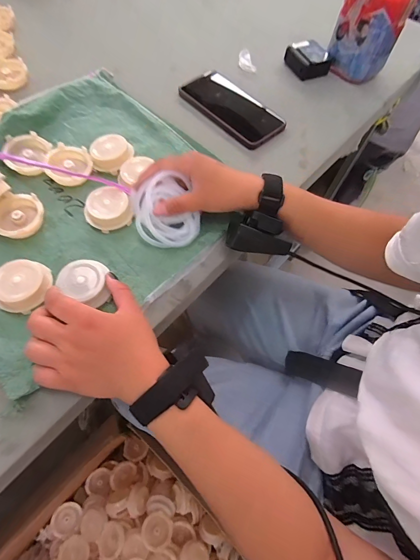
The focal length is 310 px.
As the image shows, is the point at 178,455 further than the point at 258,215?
No

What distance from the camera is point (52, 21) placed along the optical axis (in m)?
0.565

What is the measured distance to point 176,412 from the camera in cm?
26.9

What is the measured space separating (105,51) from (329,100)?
396 mm

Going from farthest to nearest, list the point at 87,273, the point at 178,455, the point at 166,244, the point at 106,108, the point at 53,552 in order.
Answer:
the point at 53,552 → the point at 106,108 → the point at 166,244 → the point at 87,273 → the point at 178,455

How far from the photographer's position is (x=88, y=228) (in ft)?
1.218

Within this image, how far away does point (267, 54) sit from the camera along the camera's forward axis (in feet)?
1.787

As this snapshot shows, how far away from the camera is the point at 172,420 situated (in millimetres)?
268

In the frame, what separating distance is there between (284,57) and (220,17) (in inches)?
6.28

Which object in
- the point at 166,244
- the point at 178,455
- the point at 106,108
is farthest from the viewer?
the point at 106,108

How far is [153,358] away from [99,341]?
0.051m

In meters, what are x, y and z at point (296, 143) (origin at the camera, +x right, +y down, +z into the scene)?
(0.128, -0.202, 0.460)

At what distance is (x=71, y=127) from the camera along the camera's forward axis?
0.444 meters

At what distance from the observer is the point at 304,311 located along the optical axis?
471mm

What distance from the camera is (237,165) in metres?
0.442

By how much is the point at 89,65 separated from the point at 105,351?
1.679 ft

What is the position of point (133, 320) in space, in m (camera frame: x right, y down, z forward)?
(-0.074, 0.040, 0.302)

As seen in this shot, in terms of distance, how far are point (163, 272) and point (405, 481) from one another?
0.271 m

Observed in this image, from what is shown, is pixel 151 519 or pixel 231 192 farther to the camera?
pixel 151 519

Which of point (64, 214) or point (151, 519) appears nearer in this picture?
point (64, 214)

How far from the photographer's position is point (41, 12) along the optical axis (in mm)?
570

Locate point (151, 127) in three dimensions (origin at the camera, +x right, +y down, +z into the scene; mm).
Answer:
(-82, -216, 441)

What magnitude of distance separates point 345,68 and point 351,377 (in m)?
0.490
